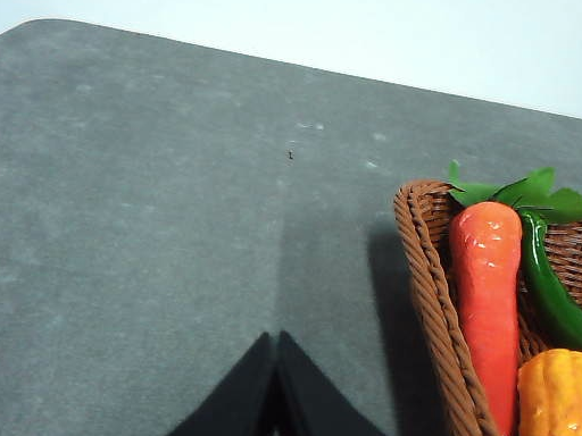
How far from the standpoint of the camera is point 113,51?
0.631m

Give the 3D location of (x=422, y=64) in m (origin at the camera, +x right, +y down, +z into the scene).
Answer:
(0.183, -0.216, 0.729)

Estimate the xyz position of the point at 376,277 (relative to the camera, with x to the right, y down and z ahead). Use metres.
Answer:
(0.059, 0.041, 0.354)

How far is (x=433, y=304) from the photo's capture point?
24.0 cm

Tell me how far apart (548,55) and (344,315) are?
1.926ft

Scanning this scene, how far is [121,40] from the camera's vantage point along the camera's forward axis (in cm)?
67.3

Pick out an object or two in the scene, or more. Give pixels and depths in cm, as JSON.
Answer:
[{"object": "yellow-orange vegetable", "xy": [574, 427], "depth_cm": 20.4}, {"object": "orange-red carrot", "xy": [485, 291], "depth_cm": 27.7}, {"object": "green pepper", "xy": [563, 312], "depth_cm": 29.9}]

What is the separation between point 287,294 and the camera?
1.053ft

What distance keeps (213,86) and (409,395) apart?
431mm

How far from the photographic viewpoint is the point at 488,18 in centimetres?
69.2

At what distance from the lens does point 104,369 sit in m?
0.250

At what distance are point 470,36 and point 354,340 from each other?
55.3 centimetres

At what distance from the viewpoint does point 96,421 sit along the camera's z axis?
0.227m

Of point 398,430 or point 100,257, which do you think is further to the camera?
point 100,257

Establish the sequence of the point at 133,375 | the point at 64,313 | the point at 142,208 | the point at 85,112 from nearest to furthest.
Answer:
1. the point at 133,375
2. the point at 64,313
3. the point at 142,208
4. the point at 85,112

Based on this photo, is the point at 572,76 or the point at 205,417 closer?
the point at 205,417

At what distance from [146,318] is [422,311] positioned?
0.147 metres

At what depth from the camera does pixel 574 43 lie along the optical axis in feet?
2.326
